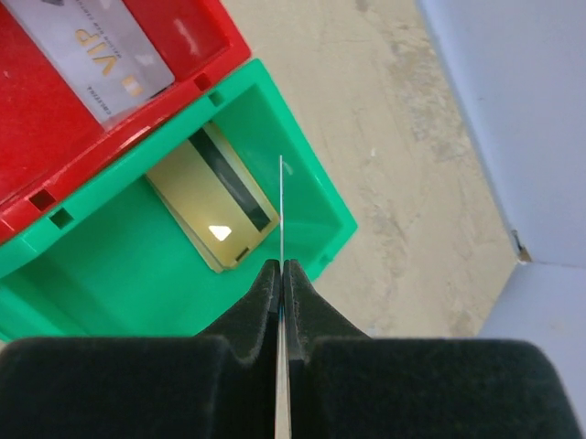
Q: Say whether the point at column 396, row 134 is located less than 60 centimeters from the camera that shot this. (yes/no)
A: yes
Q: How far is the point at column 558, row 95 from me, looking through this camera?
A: About 41.2 centimeters from the camera.
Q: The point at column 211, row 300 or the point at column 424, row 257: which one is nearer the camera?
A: The point at column 211, row 300 is in front.
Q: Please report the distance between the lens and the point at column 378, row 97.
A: It's roughly 37.4 centimeters from the lens.
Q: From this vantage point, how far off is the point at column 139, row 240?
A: Roughly 24.8 centimeters from the viewpoint.
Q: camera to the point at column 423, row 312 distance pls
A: I'd estimate 43.0 centimeters.
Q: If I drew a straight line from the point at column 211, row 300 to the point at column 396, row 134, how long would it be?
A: ~24.1 centimeters
